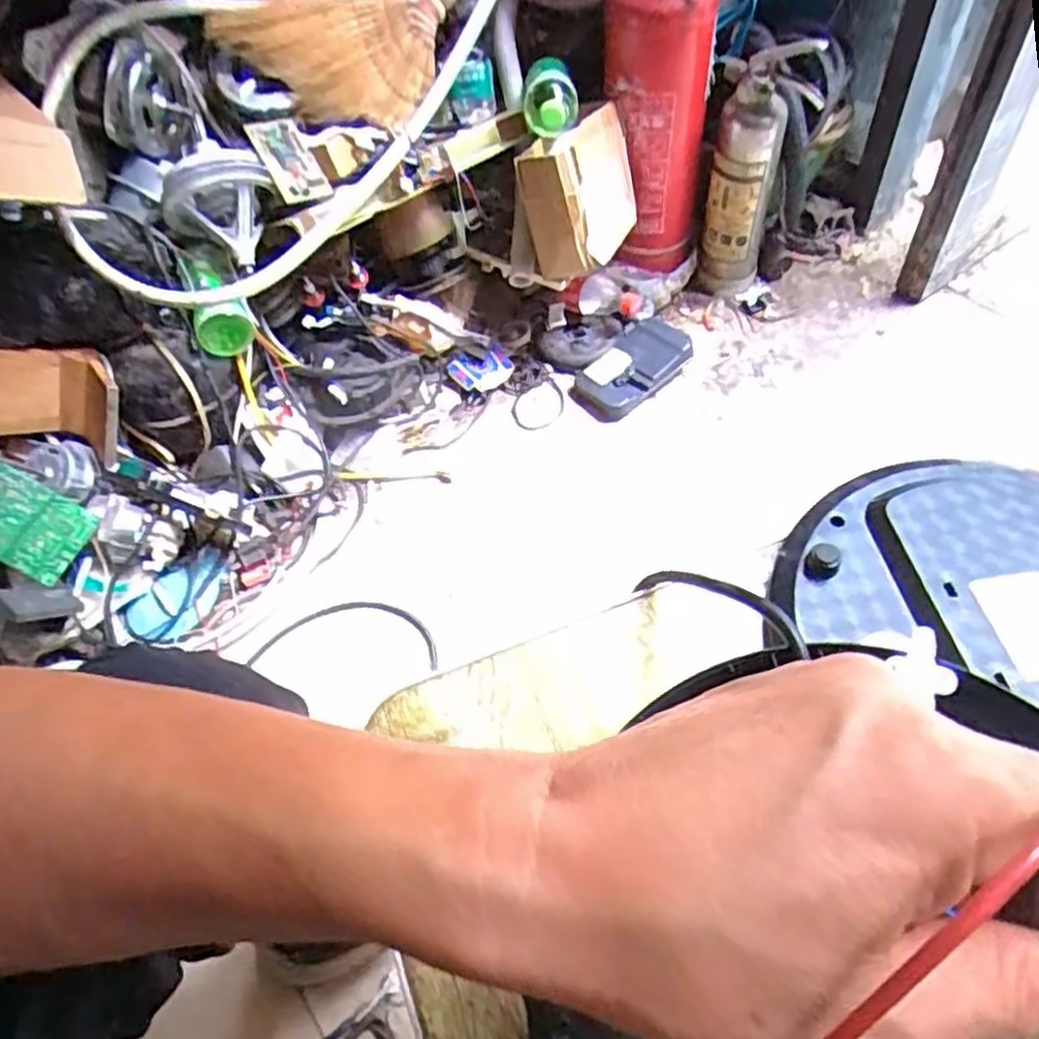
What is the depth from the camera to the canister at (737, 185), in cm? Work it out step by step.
Edge pixels: (763, 75), (717, 296)
True size parallel to the image plane ≈ 32.7 cm
Size in pixels = √((763 - 717)² + (296 - 75)²) = 226 px
Focal length ≈ 760 px
Depth = focal length × true size / size in pixels = 760 × 32.7 / 226 = 110.0 cm
